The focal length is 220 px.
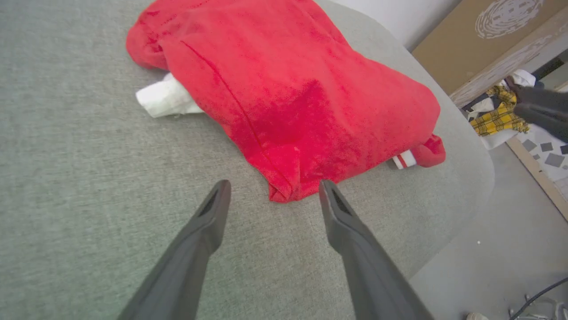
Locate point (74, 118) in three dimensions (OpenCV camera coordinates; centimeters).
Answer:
(-10.9, -2.0, 11.2)

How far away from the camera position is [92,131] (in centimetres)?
11.3

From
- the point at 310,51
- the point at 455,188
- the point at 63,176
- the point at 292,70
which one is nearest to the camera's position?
the point at 63,176

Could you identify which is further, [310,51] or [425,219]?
[425,219]

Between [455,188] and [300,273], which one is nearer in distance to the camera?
[300,273]

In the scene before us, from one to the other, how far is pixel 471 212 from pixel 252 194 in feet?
1.030

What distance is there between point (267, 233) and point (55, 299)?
10.1cm

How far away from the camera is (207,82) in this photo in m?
0.116

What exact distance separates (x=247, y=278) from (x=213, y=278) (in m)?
0.019

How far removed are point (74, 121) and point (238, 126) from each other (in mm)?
85

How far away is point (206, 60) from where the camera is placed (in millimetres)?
117

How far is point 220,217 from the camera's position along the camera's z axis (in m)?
0.083

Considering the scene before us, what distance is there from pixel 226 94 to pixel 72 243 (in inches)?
3.89

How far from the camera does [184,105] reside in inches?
5.10

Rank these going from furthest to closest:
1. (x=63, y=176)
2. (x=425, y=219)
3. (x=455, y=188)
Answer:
1. (x=455, y=188)
2. (x=425, y=219)
3. (x=63, y=176)

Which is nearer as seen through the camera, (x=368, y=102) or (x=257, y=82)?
(x=257, y=82)

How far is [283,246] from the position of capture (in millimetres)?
140

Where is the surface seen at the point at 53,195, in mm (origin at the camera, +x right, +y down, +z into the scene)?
(-104, 18, 96)

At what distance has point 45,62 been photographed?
0.118 m

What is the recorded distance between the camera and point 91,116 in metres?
0.116

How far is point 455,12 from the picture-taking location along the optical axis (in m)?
0.726

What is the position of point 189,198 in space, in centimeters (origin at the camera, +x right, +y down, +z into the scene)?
(-5.2, 2.4, 12.3)

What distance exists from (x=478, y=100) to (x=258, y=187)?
4.302 feet
